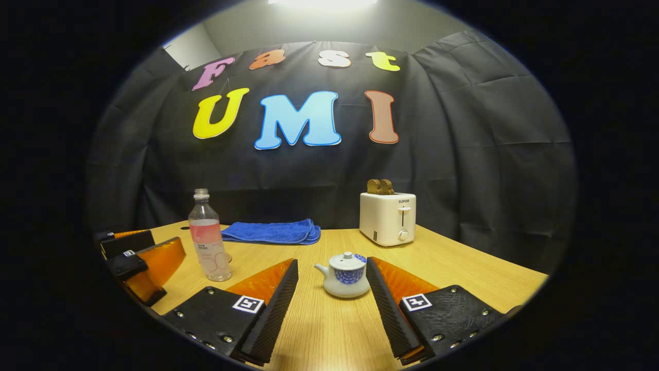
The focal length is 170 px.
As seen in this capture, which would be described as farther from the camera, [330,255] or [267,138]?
[267,138]

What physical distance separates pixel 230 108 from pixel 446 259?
3.296 ft

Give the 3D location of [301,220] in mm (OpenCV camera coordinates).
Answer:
(-113, 140, 641)

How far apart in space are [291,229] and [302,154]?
0.32 m

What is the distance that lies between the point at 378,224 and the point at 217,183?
652 mm

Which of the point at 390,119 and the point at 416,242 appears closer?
the point at 416,242

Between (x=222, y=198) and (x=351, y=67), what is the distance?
975mm

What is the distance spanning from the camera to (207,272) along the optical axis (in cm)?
20.9

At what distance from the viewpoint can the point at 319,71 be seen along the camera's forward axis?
2.064 feet

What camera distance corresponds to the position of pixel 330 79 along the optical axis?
0.63 meters

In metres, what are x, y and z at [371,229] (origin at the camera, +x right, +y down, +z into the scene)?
(0.127, 0.138, 0.484)

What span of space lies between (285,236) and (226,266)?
0.25m

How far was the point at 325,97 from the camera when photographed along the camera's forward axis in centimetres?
62.6

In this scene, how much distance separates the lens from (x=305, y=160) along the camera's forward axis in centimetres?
61.7

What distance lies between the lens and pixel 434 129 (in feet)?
2.07

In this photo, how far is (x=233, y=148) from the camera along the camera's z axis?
0.59 metres

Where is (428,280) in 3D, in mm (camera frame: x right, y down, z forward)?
(188, 199, 230)

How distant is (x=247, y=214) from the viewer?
61.9cm

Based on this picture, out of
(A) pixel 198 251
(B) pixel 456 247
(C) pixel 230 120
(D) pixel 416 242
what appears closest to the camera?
(A) pixel 198 251

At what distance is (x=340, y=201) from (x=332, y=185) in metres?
0.08

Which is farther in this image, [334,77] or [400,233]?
[334,77]

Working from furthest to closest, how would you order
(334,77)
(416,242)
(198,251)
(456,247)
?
(334,77), (416,242), (456,247), (198,251)

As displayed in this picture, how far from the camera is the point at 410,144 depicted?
2.226 ft
